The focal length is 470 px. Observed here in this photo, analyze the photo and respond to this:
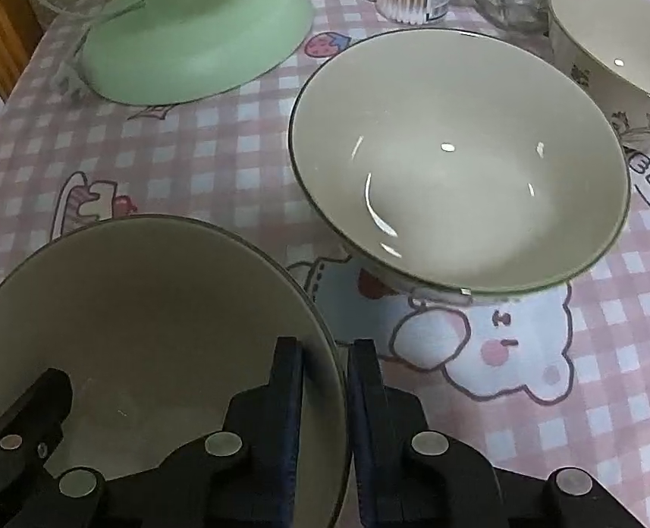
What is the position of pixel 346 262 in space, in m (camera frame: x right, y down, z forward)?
(0.009, -0.001, 0.209)

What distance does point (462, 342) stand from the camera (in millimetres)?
190

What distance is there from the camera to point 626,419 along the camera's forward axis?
168 millimetres

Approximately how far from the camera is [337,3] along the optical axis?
1.017 feet

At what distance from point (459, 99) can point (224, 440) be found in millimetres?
168

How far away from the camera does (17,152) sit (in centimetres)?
25.1

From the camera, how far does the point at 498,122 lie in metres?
0.188

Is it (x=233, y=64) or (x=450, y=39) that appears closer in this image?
(x=450, y=39)

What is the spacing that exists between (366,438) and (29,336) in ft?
0.397

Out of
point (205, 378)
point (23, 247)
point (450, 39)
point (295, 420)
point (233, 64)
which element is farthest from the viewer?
point (233, 64)

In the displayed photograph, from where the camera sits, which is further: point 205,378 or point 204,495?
point 205,378

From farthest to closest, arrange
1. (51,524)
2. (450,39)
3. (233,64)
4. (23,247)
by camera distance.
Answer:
(233,64)
(23,247)
(450,39)
(51,524)

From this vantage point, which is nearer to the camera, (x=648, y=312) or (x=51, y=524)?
(x=51, y=524)

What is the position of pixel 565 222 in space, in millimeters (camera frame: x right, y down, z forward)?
(95, -15, 167)

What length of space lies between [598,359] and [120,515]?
195 mm

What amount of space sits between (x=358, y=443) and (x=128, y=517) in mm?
46

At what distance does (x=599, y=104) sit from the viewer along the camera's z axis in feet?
0.641

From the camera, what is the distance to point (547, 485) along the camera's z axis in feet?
0.230

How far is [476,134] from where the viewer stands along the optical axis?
7.67 inches

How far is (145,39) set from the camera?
26.7cm

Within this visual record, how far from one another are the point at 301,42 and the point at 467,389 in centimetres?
23.7

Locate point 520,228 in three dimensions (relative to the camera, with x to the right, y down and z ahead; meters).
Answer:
(0.085, -0.015, 0.190)

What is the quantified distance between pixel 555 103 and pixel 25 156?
30.0 centimetres
